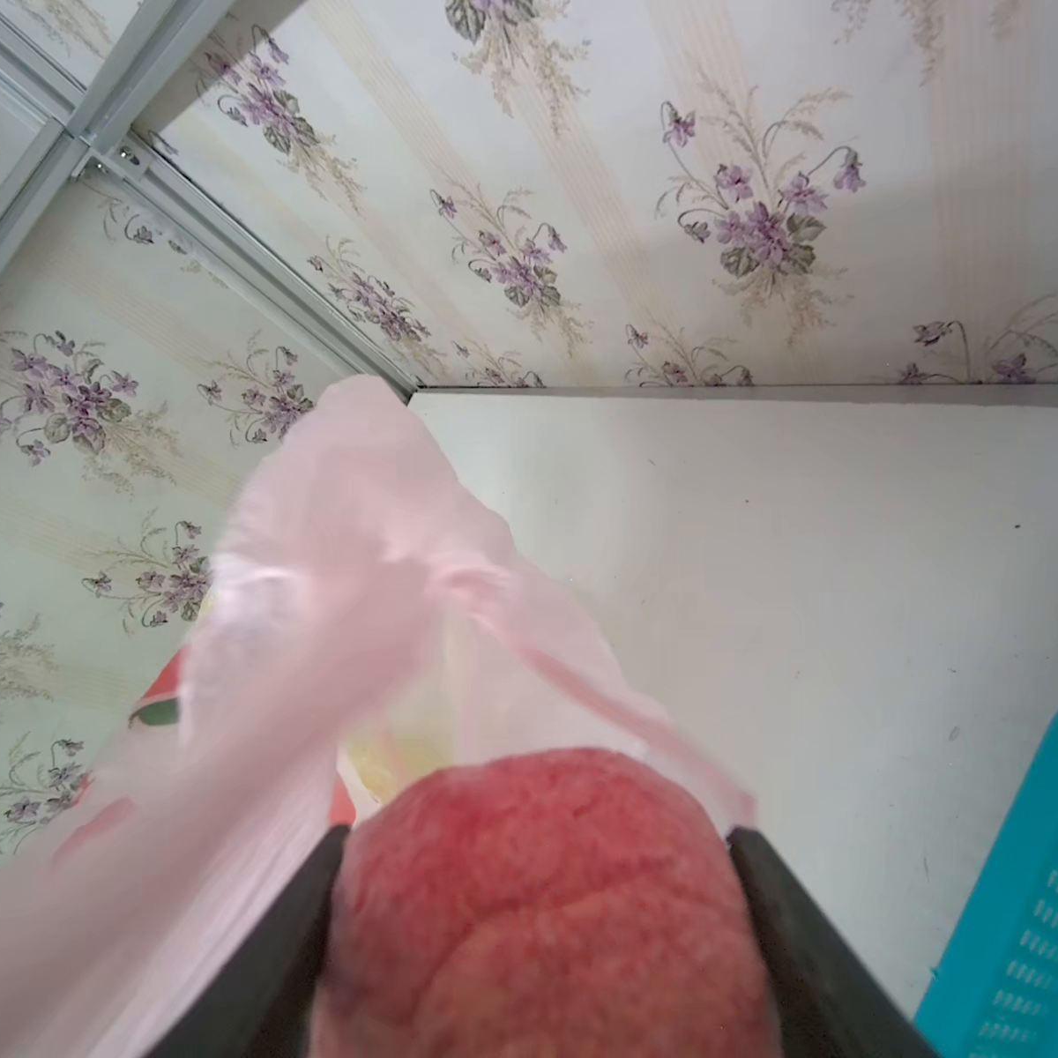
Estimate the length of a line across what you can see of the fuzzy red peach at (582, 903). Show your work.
Real size ≈ 5.5 cm
Edge pixels: (333, 903), (747, 903)
Apparent size = 747 - 333 = 414 px
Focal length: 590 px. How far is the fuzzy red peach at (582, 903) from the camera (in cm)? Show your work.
Distance = focal length · real size / apparent size = 590 · 5.5 / 414 = 7.8 cm
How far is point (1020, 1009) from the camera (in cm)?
21.9
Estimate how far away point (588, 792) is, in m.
0.083
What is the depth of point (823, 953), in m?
0.069
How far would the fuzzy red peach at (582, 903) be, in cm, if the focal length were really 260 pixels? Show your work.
Distance = focal length · real size / apparent size = 260 · 5.5 / 414 = 3.5 cm
